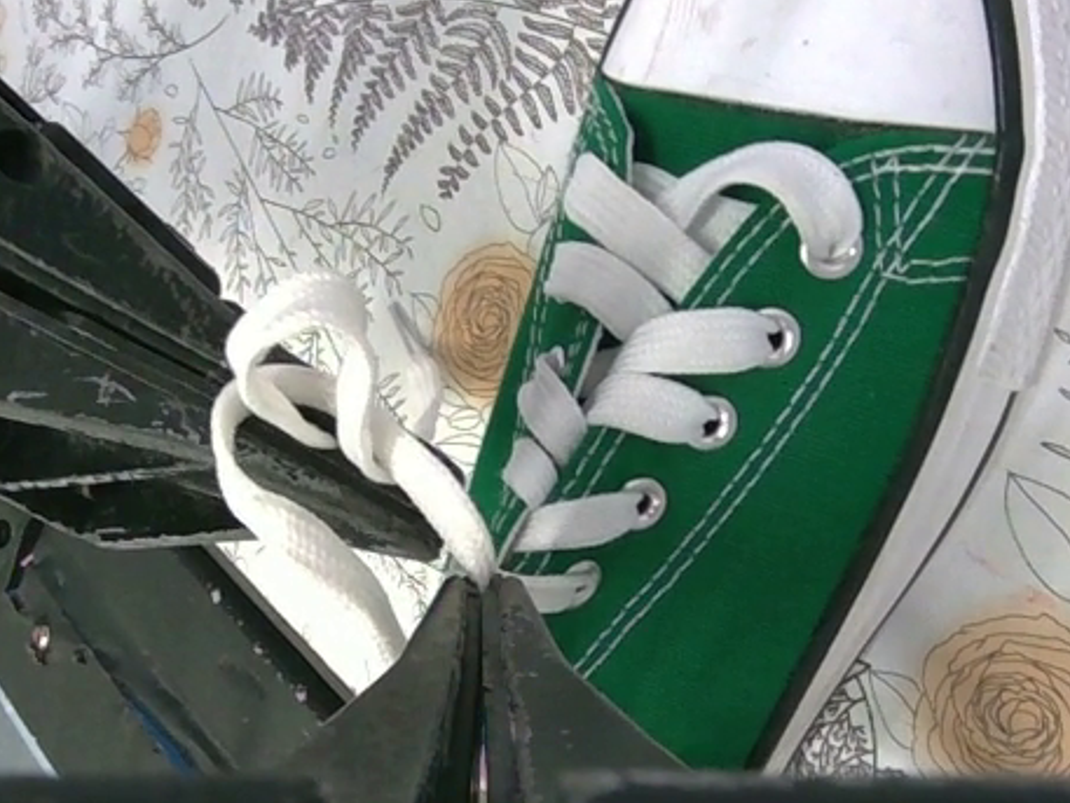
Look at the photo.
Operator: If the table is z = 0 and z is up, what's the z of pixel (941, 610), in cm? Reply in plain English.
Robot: It's 0.0 centimetres up.
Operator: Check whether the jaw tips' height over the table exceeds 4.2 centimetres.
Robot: Yep.
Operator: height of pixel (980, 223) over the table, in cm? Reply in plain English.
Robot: Its height is 2.9 centimetres.
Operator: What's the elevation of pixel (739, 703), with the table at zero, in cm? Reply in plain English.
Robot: It's 2.8 centimetres up.
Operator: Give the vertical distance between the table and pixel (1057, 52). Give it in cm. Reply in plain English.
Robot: Its height is 2.5 centimetres.
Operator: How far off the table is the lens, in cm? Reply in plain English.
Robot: The camera is at 20.0 centimetres.
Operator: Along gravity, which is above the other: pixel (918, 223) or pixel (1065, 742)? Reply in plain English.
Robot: Pixel (918, 223) is higher.
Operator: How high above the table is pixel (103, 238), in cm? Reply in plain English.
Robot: It's 12.0 centimetres up.
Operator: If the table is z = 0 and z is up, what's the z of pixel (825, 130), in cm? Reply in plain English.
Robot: Its height is 4.1 centimetres.
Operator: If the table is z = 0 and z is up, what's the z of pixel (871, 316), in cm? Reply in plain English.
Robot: Its height is 3.5 centimetres.
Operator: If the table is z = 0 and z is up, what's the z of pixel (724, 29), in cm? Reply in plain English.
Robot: It's 4.4 centimetres up.
